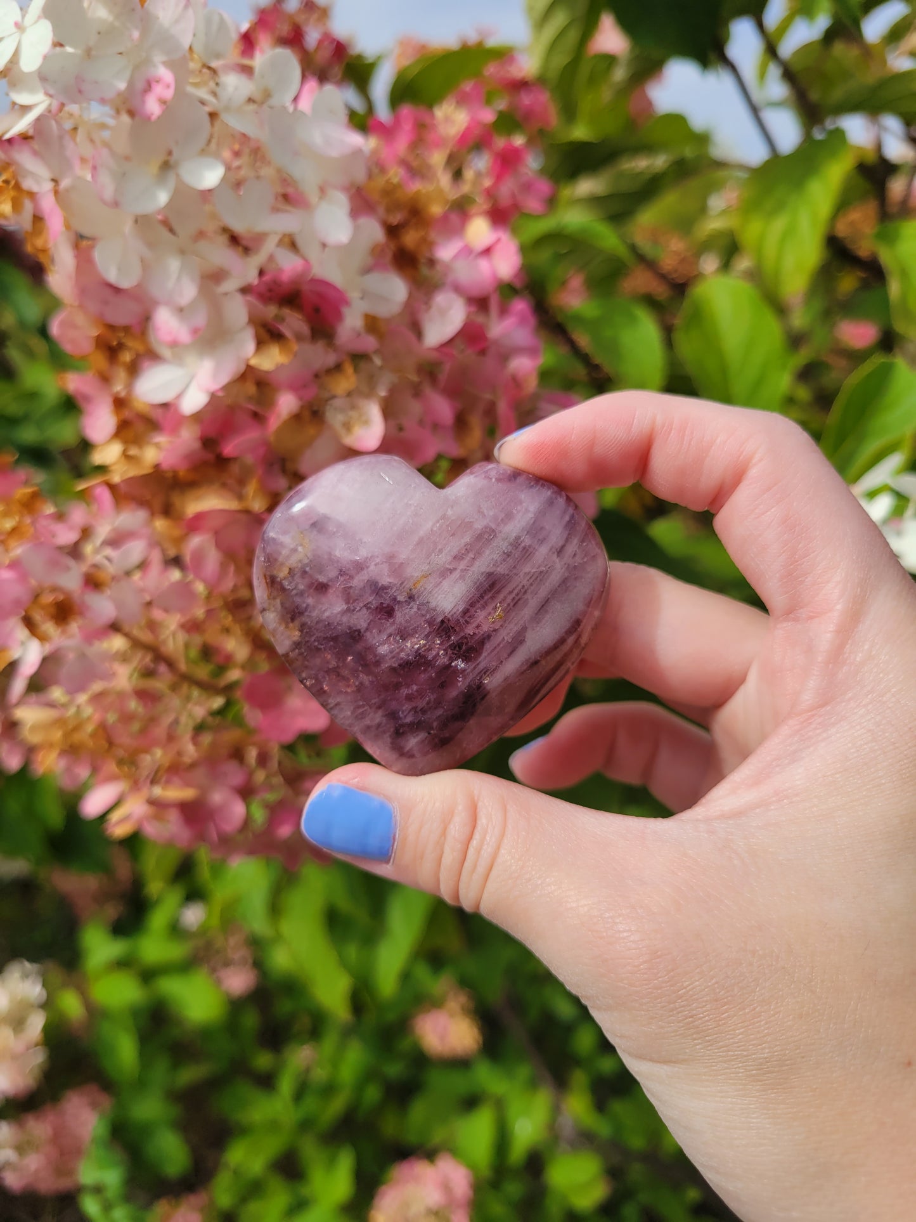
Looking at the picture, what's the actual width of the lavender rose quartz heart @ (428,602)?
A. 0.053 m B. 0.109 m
A
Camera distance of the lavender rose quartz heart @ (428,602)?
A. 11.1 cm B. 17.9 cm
B
